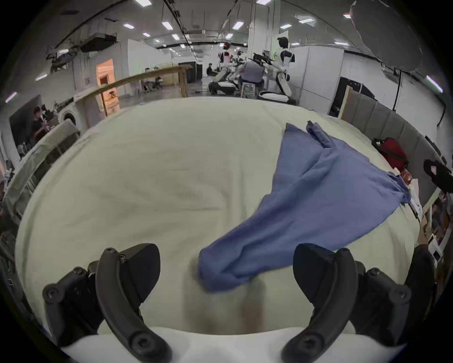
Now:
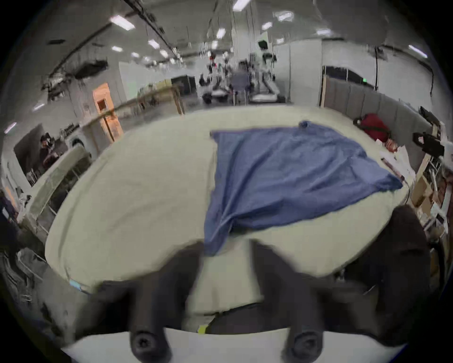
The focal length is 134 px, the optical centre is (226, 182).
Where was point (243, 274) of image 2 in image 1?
out of view
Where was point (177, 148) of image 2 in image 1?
[176, 139]
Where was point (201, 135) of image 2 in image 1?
[214, 126]
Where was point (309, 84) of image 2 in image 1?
[322, 92]
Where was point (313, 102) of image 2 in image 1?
[324, 112]
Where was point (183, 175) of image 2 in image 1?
[185, 197]
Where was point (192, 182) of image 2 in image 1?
[204, 217]
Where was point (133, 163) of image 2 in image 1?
[110, 154]
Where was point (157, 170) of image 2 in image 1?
[140, 176]
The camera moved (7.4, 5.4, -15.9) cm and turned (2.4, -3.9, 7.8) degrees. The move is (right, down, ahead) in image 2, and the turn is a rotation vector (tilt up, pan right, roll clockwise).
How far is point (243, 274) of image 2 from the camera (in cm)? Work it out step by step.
Match in image 1: out of view, so can't triangulate
Estimated depth ≈ 16.2 cm
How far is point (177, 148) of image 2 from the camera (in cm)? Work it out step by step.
Match in image 1: (176, 139)
Lens distortion: small
With the camera's turn undone = (176, 139) rotated by (-2.4, 3.9, -7.8) degrees = (182, 152)
Shift in x = 182 - 177 = 5 px, too small to triangulate
Estimated depth ≈ 48.3 cm
